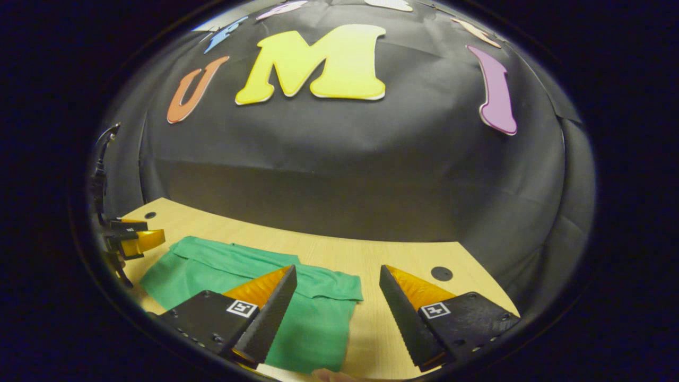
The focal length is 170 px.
The distance between the lens and pixel (234, 155) is 32.6 centimeters.
The estimated depth of pixel (333, 148) from the camera is 30.4 centimeters.
Pixel (418, 280) and pixel (361, 312) are 16.4 centimeters apart.
